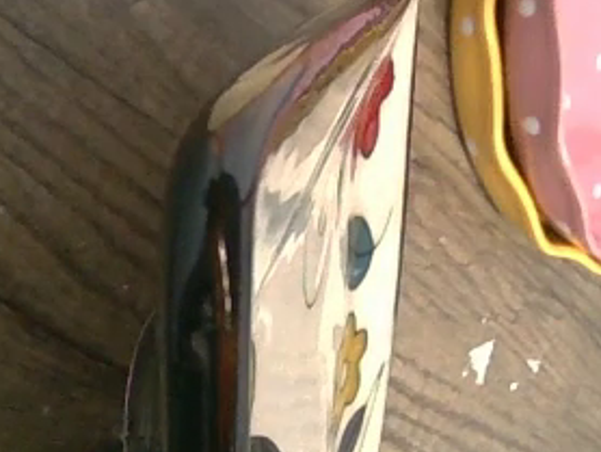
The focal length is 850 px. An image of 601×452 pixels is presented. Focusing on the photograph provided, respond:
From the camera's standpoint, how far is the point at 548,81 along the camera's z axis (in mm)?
293

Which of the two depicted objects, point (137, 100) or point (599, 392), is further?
point (599, 392)

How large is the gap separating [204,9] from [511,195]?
0.148 meters

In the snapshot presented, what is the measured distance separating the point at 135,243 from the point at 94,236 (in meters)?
0.014

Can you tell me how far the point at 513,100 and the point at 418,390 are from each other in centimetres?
11.5

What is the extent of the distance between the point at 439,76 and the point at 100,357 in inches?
6.74

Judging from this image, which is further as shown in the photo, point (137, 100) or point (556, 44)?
point (556, 44)

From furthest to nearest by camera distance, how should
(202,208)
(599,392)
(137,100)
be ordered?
1. (599,392)
2. (137,100)
3. (202,208)

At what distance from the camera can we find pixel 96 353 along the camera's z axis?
23.0 centimetres

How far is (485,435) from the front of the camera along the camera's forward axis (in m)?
0.374

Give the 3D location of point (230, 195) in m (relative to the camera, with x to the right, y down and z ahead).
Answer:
(-0.006, -0.003, 0.075)

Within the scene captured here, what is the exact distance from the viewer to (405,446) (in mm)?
335

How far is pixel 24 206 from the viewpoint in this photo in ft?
0.687

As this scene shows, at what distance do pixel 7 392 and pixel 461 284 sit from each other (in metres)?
0.196

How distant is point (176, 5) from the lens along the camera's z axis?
236mm

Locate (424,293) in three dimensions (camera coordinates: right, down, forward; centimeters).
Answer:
(4.6, 2.5, 33.5)

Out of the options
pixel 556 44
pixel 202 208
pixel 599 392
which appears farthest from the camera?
pixel 599 392

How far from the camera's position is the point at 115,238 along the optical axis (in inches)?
9.05

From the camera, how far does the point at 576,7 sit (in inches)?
13.00

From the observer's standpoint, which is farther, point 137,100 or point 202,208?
point 137,100

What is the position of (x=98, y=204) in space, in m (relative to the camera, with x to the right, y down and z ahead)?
(-0.055, -0.006, 0.225)

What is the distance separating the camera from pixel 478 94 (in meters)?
0.316
